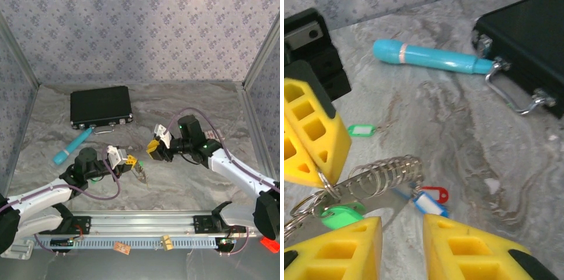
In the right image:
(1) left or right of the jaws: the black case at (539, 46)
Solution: right
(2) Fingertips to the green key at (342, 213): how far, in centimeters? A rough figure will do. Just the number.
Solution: 6
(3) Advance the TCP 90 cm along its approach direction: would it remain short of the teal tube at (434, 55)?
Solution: No
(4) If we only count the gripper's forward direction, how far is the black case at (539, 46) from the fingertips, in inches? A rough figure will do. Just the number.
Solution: 12
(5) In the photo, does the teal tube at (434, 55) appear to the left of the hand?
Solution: No
